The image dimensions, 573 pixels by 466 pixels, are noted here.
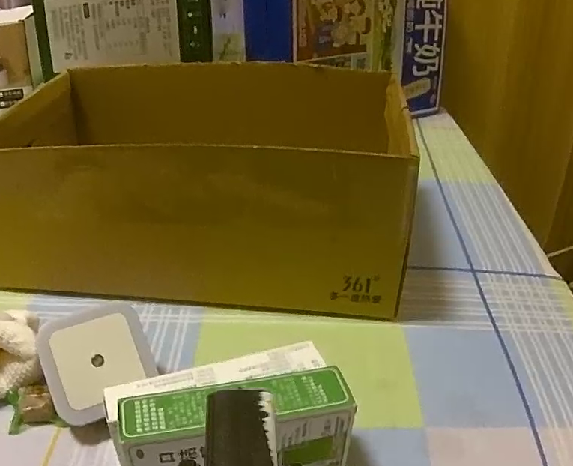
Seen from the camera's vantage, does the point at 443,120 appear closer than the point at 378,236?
No

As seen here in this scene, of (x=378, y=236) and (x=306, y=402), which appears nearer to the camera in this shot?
(x=306, y=402)

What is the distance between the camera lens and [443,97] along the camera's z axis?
847 mm

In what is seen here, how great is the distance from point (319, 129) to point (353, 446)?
33.1 cm

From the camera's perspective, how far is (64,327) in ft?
1.010

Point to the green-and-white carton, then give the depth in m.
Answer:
[164,419], 0.248 m

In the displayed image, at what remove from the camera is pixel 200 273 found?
39.8 cm

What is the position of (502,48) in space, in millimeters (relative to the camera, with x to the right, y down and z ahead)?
(339, -301, 806)

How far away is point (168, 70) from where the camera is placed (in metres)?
0.531

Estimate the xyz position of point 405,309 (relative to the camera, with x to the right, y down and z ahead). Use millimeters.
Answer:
(91, 56, 418)

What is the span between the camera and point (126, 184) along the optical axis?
363 mm

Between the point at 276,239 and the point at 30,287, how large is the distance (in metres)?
0.209

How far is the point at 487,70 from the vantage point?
32.43 inches

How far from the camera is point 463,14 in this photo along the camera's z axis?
0.780 meters

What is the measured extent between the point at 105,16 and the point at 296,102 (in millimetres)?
235

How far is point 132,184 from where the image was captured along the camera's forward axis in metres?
0.363

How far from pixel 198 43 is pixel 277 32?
3.56 inches

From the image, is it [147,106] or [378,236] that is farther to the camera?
[147,106]
